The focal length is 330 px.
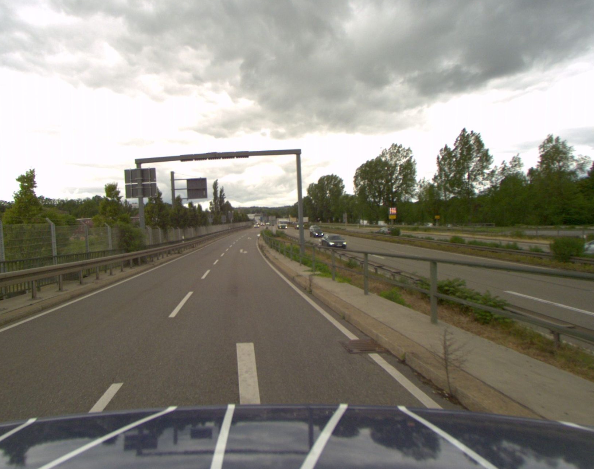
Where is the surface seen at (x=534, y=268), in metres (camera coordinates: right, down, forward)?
(14.10, 2.14, 23.91)

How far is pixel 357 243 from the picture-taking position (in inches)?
1712

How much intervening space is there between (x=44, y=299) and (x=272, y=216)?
175 ft

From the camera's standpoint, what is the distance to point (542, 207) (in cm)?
6343

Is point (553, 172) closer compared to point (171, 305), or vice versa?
point (171, 305)

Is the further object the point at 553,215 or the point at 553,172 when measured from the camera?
the point at 553,215

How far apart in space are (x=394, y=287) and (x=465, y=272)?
7989 millimetres

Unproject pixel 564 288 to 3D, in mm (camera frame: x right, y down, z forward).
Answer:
(11992, 2545, 18298)

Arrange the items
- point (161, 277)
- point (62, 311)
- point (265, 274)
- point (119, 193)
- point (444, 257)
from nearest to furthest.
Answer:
point (62, 311) → point (161, 277) → point (265, 274) → point (119, 193) → point (444, 257)

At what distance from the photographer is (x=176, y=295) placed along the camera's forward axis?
9.30 meters

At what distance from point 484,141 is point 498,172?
6877mm

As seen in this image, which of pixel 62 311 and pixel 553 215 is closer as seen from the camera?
pixel 62 311

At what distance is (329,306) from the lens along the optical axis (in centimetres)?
772

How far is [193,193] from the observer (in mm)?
38047

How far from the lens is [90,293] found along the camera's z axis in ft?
30.2

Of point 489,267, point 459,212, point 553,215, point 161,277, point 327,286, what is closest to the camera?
point 327,286

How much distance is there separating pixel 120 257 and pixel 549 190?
207ft

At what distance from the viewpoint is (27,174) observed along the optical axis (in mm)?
10294

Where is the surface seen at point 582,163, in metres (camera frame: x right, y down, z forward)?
(39.38, -10.05, 57.05)

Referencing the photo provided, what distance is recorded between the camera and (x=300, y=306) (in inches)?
325

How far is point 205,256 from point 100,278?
12466 mm

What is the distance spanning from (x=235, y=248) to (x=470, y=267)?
64.6 ft

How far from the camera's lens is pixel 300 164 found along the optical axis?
909 inches
